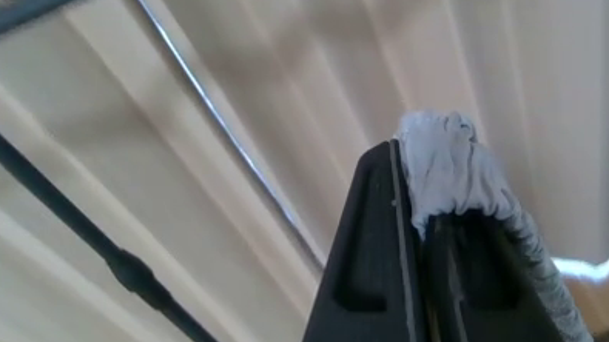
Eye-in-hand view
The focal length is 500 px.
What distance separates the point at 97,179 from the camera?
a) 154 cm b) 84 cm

b

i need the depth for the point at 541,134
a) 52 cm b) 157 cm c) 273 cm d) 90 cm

d

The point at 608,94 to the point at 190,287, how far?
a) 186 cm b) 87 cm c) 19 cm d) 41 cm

b

